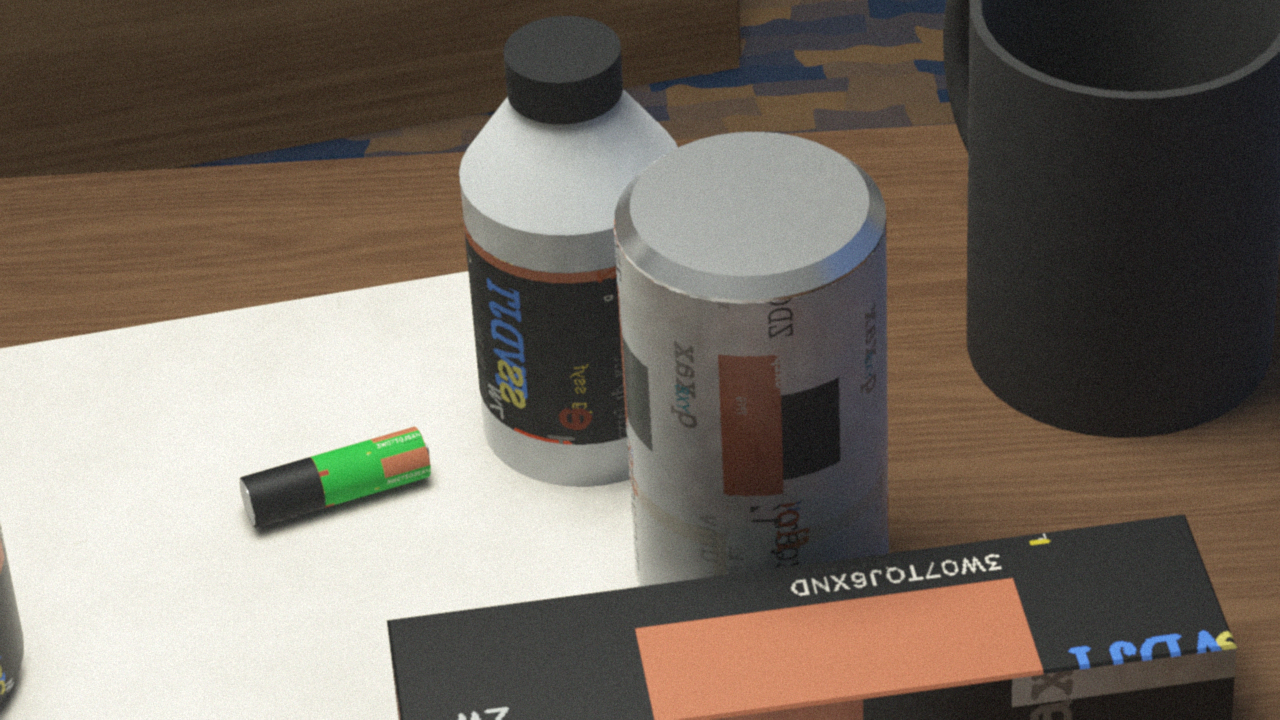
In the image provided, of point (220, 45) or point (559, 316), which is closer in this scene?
point (559, 316)

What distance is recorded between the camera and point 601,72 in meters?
0.974

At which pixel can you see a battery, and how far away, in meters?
(335, 476), 1.028 meters

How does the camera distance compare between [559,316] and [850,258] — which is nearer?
[850,258]

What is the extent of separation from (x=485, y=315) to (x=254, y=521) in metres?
0.083

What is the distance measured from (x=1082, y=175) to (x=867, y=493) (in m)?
0.104

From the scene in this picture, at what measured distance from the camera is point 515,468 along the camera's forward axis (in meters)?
1.044

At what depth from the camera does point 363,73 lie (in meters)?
2.217

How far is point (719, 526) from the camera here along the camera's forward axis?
95.5 centimetres

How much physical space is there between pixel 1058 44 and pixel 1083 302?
0.269 feet

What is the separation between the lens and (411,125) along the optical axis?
2.248 m

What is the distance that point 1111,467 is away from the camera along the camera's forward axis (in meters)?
1.037

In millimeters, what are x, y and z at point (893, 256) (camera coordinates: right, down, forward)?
(73, -30, 1113)

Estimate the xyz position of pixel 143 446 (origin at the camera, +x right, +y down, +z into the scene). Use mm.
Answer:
(-137, 24, 1060)

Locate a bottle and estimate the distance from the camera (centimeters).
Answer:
(554,251), 98.8 centimeters

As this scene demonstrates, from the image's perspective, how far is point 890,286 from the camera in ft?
3.617

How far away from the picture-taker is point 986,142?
1015mm

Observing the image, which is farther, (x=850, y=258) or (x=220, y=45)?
(x=220, y=45)

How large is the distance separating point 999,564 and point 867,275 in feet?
0.270
